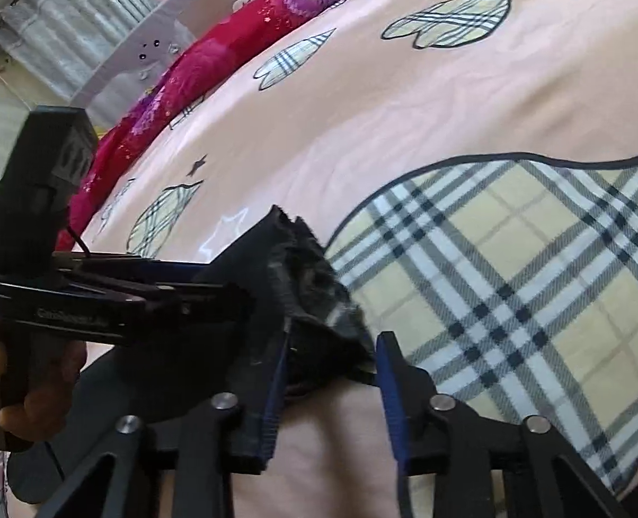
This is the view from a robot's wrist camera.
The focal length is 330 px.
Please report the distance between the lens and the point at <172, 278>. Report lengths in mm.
The camera is 192 mm from the point at <172, 278>.
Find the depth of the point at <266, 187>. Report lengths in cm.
Around 29 cm.
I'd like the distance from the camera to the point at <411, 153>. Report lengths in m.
Depth: 0.20 m.
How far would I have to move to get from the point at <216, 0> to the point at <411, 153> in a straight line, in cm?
I'd say 169 cm.
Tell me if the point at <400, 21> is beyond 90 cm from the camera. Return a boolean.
false
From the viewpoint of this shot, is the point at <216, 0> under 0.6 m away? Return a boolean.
false
